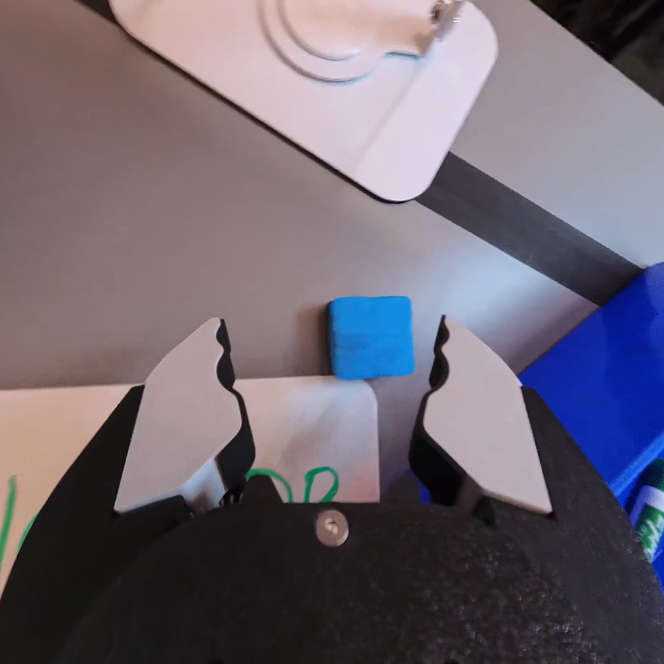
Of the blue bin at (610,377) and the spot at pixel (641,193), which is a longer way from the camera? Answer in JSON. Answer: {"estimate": "spot at pixel (641,193)"}
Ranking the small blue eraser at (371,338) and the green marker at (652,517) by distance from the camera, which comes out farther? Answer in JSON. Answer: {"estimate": "green marker"}
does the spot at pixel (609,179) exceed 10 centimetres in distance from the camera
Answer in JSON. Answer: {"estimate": true}
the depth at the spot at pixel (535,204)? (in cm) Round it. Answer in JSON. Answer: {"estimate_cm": 22}
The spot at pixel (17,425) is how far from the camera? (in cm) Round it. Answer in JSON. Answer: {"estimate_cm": 15}
